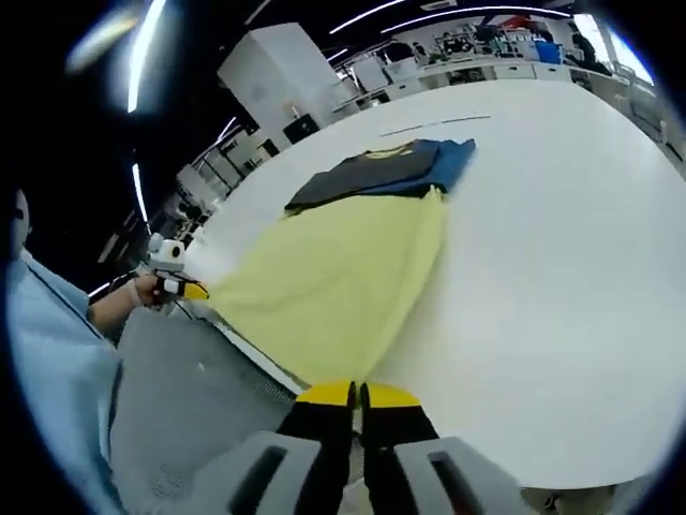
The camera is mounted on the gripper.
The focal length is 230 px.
The distance from the camera to point (519,145) is 23.3 centimeters.
The camera is separated from point (426,224) by 21.8 centimeters.
From the camera's viewpoint, the farther of point (406,377) and point (381,402) is point (406,377).
